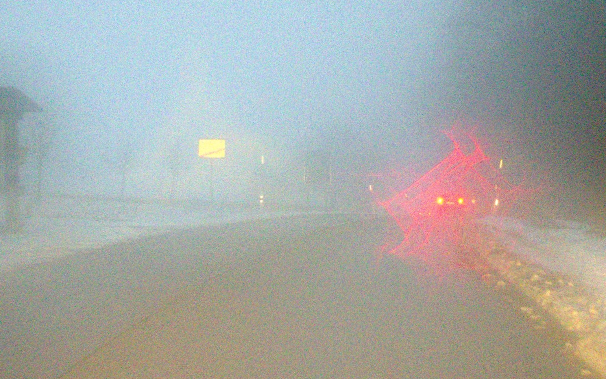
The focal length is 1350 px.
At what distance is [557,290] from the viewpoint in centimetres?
1402

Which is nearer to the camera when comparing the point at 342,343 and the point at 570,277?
the point at 342,343

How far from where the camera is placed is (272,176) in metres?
45.1

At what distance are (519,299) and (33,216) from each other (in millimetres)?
13909

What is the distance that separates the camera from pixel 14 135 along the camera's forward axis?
26.2 metres

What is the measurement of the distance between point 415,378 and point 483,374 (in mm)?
468

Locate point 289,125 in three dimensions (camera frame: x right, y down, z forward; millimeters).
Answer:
(-457, -2115, 44907)

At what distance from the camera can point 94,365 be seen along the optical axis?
9912 millimetres

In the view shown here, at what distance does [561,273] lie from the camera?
16.8 meters

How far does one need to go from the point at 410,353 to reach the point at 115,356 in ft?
7.59

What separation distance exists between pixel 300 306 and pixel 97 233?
13.2 m

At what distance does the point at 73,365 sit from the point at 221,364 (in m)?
1.11

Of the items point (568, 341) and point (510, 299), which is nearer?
point (568, 341)

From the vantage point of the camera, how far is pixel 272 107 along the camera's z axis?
4499 cm

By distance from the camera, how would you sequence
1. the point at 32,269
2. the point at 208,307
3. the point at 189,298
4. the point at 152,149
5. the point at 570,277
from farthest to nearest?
the point at 152,149 > the point at 32,269 > the point at 570,277 > the point at 189,298 > the point at 208,307

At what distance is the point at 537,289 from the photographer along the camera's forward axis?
14552 millimetres

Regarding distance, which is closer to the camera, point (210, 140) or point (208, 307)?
point (208, 307)

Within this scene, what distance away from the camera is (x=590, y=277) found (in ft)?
54.0

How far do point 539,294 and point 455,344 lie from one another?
3.06m

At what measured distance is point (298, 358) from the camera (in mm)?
10388

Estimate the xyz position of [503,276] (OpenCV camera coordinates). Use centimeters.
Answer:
(261, 113, 1751)

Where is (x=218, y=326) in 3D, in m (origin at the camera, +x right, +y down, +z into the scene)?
(-0.77, 1.24, 12.39)

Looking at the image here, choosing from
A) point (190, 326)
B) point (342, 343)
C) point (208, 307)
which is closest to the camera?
point (342, 343)
